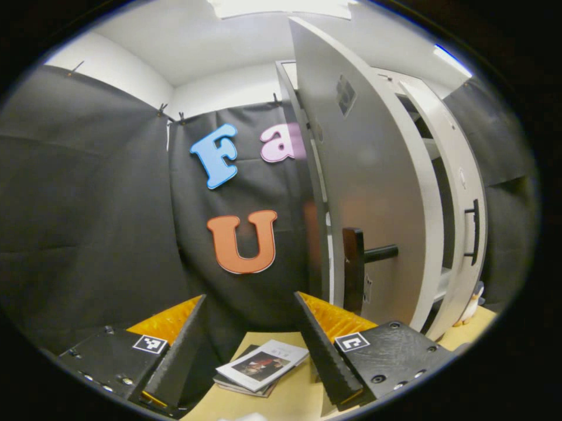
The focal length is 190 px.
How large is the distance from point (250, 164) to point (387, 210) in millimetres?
769

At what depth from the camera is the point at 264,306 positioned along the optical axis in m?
0.80

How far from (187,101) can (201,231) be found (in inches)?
43.08

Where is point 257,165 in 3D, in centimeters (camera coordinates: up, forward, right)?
(23.3, 83.0, -10.4)

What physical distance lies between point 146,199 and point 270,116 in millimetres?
726

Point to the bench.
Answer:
[289,397]

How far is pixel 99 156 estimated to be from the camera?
0.39m

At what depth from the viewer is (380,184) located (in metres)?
0.14

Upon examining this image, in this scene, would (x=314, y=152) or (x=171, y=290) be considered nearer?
(x=314, y=152)

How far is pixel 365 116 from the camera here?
0.13 meters

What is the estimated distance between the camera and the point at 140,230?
1.803ft

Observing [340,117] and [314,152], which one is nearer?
[340,117]

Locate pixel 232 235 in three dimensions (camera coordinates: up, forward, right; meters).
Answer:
(-0.130, 0.809, -0.214)

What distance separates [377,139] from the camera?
0.420 feet

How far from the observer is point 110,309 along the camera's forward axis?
0.34 metres

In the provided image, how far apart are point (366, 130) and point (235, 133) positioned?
0.83 m

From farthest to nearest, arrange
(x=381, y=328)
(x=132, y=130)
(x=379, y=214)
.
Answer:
(x=132, y=130), (x=379, y=214), (x=381, y=328)

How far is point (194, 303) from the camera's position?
11.7 centimetres
